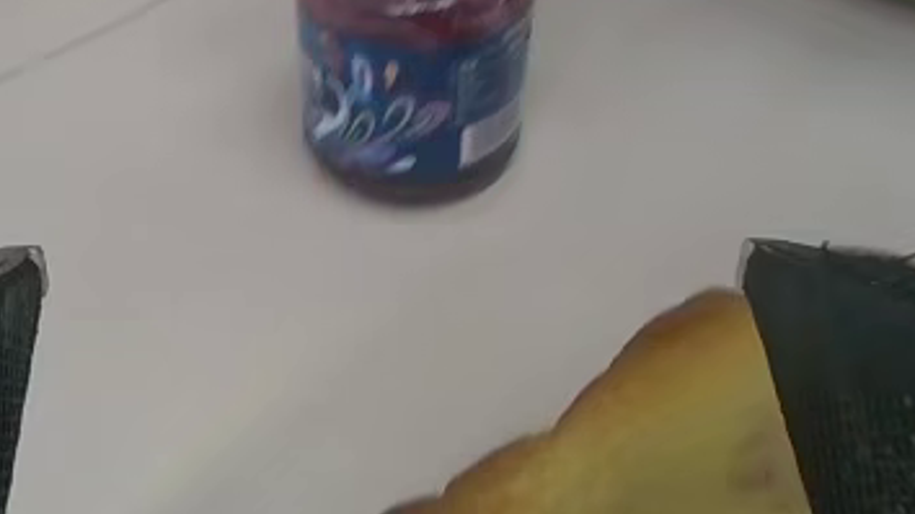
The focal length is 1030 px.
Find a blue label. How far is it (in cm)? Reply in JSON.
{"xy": [420, 117], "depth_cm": 23.0}
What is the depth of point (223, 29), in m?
0.315
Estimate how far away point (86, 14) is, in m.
0.325
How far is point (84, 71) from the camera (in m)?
0.303
